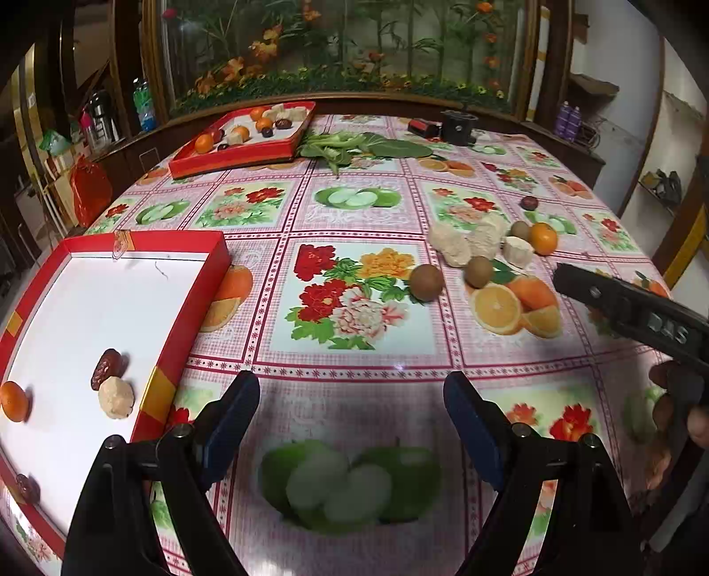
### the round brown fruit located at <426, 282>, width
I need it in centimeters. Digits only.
2.3

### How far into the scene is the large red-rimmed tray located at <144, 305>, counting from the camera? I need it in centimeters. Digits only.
16.7

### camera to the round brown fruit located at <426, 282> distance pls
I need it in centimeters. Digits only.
16.7

